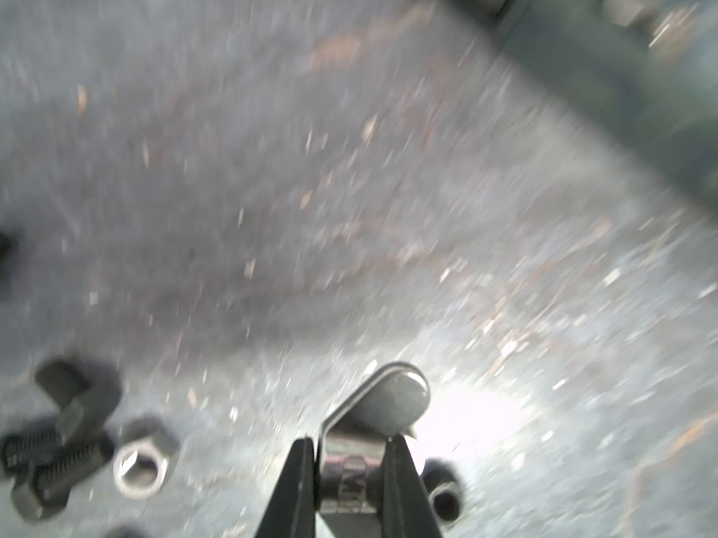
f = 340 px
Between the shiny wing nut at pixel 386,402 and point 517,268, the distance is 12 centimetres.
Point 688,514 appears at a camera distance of 19 centimetres.
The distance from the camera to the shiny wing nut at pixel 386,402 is 9 centimetres.
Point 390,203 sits 17 centimetres from the camera.
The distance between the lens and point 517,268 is 18 centimetres.
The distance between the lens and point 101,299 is 16 centimetres.
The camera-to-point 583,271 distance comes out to 18 centimetres.
